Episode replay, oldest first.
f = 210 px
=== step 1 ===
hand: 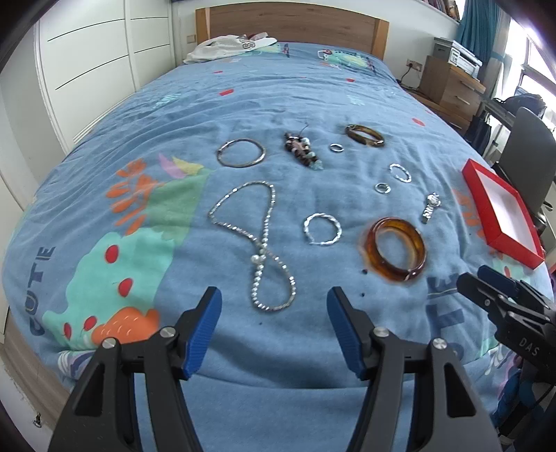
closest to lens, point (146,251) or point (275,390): point (275,390)
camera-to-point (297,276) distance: 7 inches
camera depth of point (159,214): 9 inches
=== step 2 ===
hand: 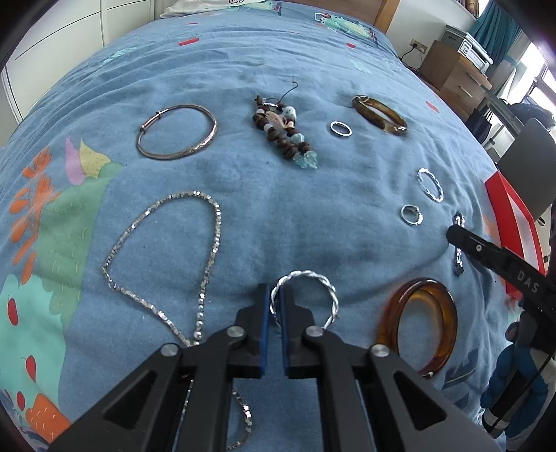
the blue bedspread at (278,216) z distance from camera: 5 inches
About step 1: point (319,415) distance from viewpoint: 5 inches
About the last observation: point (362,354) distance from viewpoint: 3 inches
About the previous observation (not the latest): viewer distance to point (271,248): 8 inches
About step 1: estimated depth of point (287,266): 8 inches
